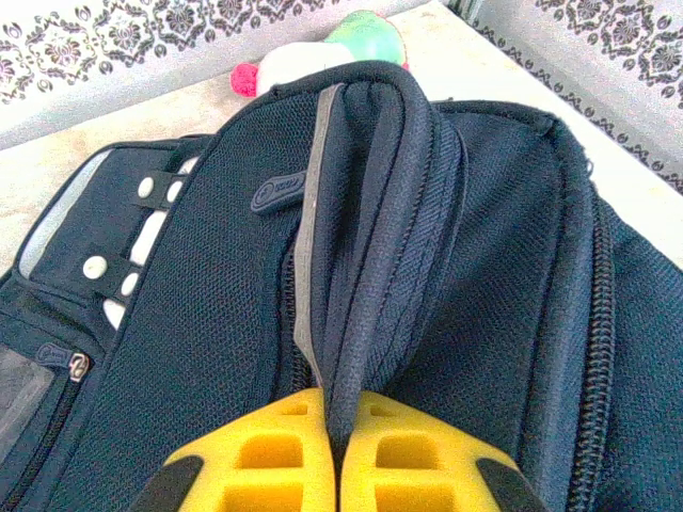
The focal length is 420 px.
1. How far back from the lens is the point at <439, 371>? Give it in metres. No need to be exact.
~0.10 metres
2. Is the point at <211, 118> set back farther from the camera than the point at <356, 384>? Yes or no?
yes
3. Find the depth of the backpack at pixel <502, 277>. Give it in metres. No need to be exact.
~0.10 metres
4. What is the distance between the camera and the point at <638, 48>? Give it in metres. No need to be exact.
~0.53 metres
